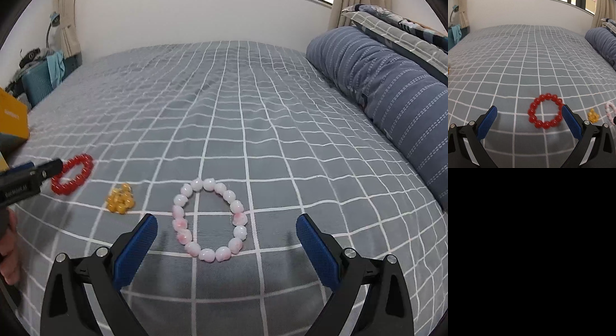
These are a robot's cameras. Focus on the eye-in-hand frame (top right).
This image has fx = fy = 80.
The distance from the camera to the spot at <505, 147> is 88 mm.
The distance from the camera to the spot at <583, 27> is 672 mm.
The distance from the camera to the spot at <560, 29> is 682 mm.
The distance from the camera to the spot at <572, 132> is 70 mm.
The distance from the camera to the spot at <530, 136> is 106 mm.
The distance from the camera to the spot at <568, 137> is 104 mm.
